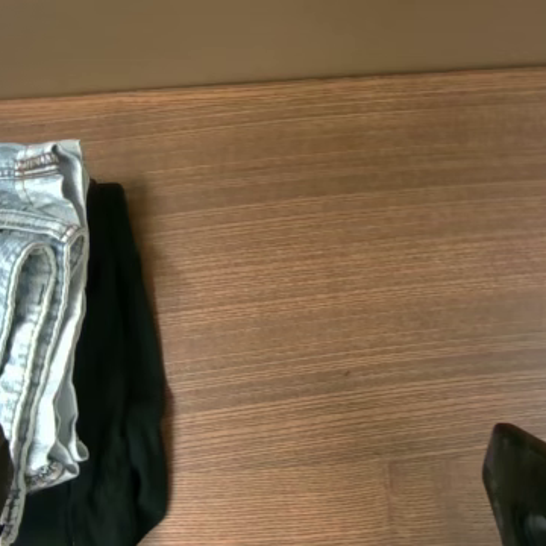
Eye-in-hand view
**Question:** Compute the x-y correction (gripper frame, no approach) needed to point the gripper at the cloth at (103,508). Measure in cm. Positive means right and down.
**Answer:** -8.3, +17.0

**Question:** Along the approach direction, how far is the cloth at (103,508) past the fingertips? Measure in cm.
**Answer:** 12.0

